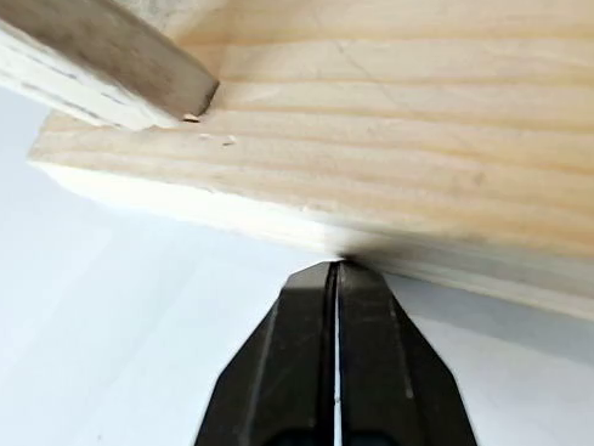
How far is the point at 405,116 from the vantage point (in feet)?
0.224

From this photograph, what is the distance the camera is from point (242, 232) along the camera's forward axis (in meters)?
0.109

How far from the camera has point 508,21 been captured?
2.60 inches

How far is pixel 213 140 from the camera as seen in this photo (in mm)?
89

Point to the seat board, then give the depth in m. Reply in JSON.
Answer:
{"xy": [458, 99], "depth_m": 0.065}

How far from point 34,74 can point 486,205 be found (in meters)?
0.087

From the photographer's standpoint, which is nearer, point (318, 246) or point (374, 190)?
point (374, 190)

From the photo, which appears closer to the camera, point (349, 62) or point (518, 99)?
point (518, 99)

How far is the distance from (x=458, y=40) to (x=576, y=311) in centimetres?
5.7

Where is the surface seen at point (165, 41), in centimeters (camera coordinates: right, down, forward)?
(-2.7, -3.8, 8.3)

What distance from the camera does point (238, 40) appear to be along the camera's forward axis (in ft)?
0.336

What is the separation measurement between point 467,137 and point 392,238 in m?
0.022

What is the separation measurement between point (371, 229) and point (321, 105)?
0.102ft

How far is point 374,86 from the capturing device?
2.93 inches

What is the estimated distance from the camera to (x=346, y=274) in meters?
0.080

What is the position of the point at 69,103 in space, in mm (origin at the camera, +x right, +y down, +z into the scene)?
(-51, -26, 90)

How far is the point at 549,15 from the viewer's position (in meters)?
0.063

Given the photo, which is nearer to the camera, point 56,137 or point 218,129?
point 218,129
